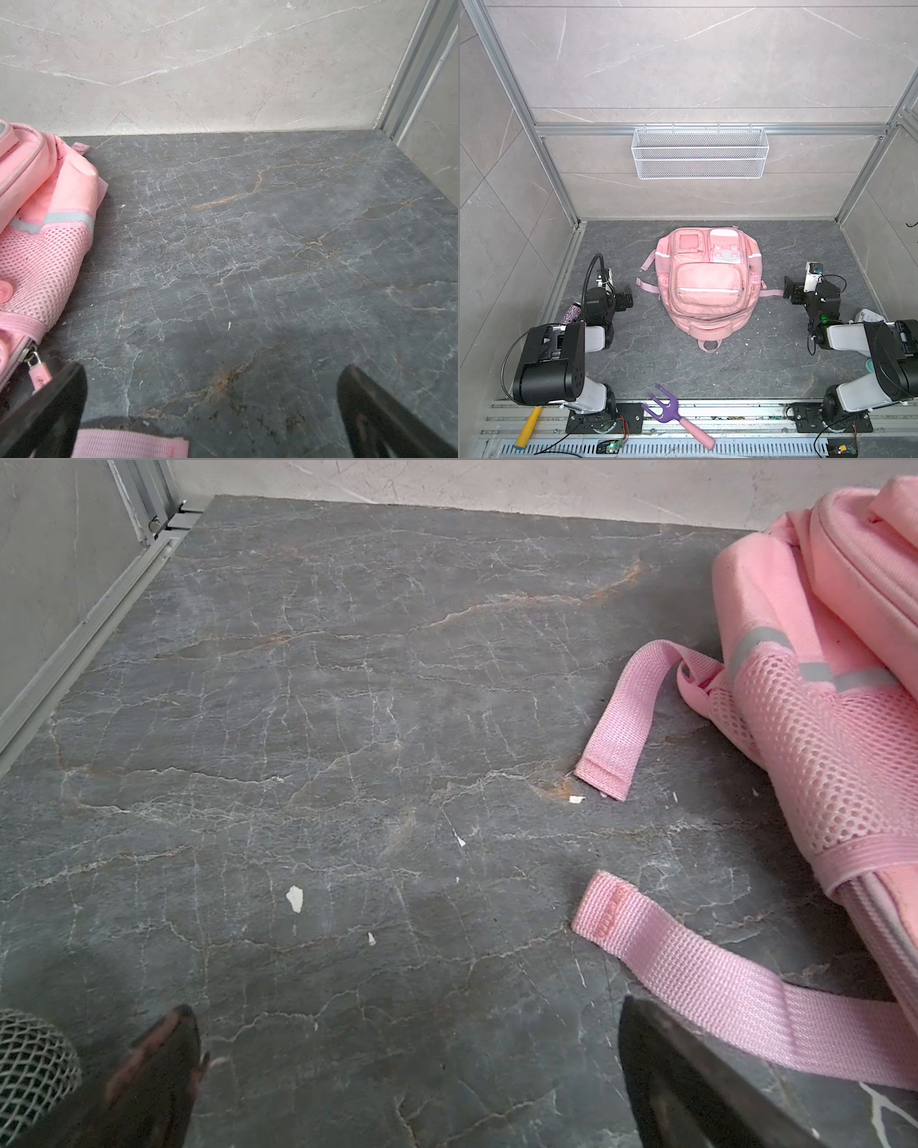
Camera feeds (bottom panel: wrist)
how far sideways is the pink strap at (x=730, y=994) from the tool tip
Right by 9.9cm.

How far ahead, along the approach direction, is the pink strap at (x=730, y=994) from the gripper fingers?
3.1cm.

